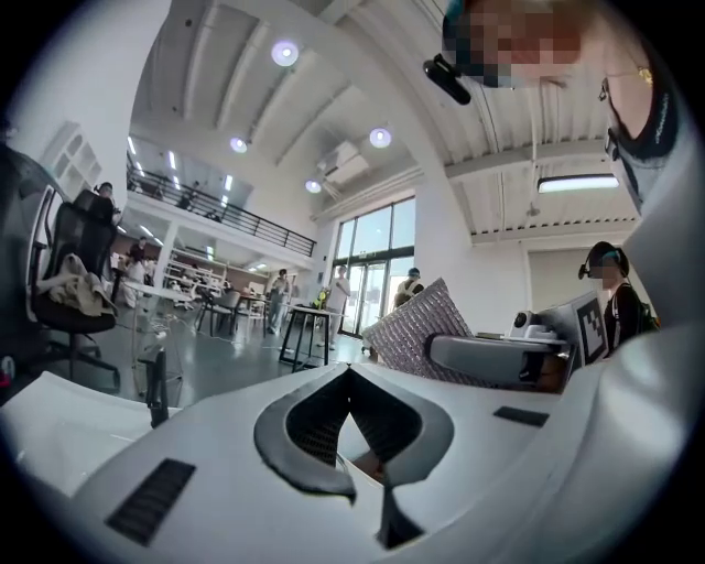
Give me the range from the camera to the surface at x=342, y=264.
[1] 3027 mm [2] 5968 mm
[2]
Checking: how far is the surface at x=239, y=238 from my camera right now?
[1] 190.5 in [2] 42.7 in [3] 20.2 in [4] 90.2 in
[1]
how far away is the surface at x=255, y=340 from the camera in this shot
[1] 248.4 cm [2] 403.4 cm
[1]
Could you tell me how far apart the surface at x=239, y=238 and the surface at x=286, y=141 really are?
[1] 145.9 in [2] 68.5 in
[1]
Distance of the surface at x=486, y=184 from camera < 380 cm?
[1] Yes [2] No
[1]
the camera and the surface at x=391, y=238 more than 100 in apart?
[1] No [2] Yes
[2]
